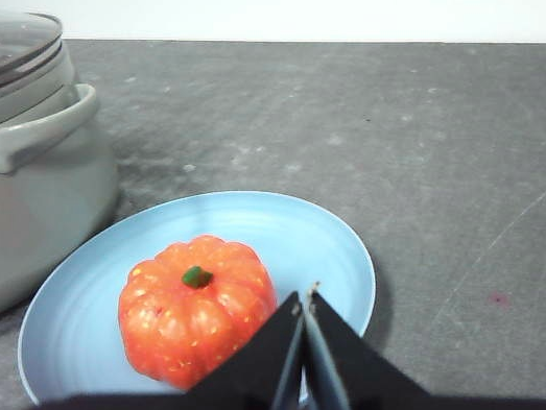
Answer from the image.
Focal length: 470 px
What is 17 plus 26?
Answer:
It's 43.
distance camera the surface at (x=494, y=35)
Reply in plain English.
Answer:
The surface at (x=494, y=35) appears at a camera distance of 0.669 metres.
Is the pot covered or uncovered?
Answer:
The pot is covered with a lid.
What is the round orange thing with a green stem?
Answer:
It is a small pumpkin, which looks like a toy or decoration.
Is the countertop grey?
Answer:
Yes, it's grey.
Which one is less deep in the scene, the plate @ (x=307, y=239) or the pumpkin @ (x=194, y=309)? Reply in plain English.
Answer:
Between the plate @ (x=307, y=239) and the pumpkin @ (x=194, y=309), the one that comes first in depth is the pumpkin.
